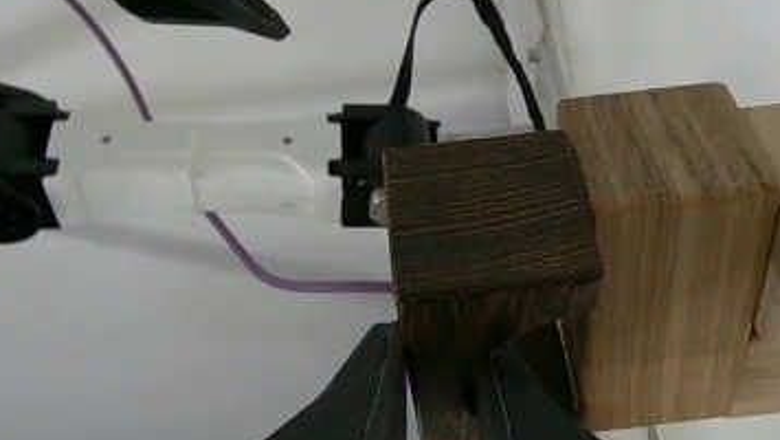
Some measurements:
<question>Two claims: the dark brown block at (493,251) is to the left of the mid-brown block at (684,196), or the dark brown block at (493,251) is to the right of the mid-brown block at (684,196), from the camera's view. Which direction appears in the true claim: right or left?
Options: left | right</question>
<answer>left</answer>
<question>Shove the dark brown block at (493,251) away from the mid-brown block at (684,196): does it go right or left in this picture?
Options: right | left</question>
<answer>left</answer>
